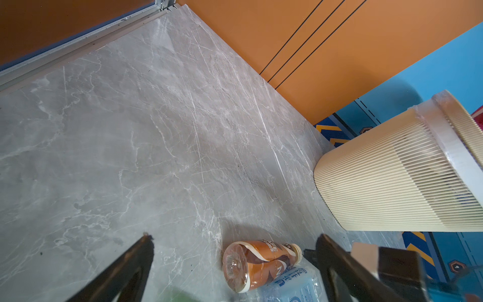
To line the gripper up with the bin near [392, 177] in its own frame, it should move 32.9 cm right and 12.1 cm down.
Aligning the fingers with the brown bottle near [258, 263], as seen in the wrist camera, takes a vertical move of 15.3 cm down.
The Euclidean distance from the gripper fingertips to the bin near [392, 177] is 41.5 cm.
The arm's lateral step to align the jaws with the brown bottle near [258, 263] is 3.5 cm right.
